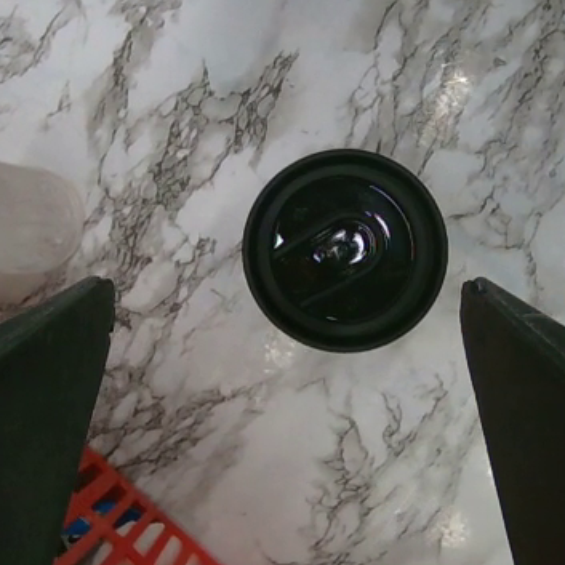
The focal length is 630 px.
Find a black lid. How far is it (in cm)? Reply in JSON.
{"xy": [344, 236], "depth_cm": 26.3}
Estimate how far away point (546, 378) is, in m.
0.096
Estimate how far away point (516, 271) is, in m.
0.351
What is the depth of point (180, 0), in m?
0.389
